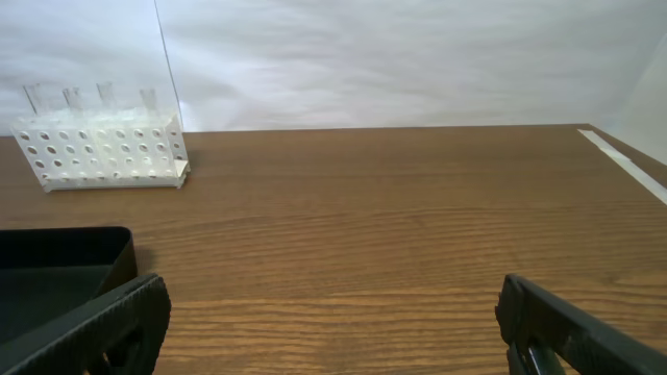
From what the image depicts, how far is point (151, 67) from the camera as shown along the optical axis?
0.55 metres

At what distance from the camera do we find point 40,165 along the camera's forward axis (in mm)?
422

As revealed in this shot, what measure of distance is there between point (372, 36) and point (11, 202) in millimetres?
549

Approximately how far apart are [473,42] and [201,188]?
0.49 meters

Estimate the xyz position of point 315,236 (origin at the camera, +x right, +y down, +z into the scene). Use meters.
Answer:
(-0.020, 0.050, 0.374)

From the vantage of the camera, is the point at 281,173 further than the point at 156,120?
Yes

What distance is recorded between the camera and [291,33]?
0.54 metres

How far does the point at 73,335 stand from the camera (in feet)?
0.21

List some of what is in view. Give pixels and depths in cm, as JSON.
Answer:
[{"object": "tray", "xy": [63, 273], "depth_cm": 32.2}, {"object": "rack", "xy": [101, 153], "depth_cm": 42.1}, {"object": "pale strip", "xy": [625, 166], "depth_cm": 52.6}, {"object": "white wall", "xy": [418, 63], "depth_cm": 57.5}]

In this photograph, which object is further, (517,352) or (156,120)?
(156,120)

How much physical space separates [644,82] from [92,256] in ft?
2.94

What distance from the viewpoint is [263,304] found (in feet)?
0.98

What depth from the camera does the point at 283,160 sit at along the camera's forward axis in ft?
1.72

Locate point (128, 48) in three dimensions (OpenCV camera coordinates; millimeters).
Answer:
(-320, -223, 527)

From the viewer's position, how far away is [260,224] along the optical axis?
0.39m

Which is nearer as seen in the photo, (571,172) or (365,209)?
(365,209)

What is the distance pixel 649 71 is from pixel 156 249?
84.7 cm

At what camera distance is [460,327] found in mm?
280
